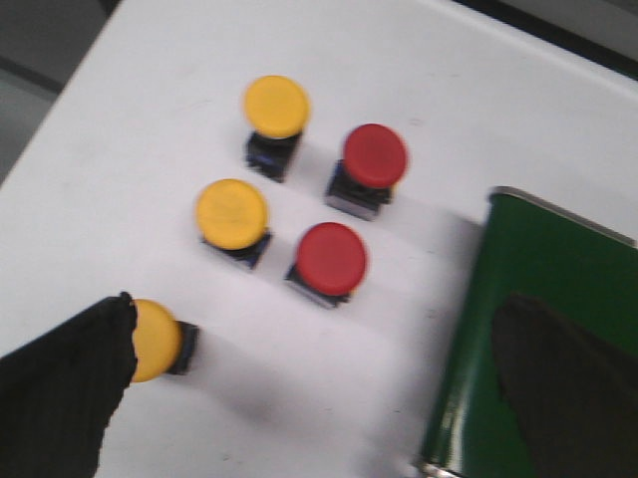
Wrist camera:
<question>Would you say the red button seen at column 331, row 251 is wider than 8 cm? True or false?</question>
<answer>False</answer>
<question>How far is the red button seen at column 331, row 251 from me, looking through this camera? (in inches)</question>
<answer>9.9</answer>
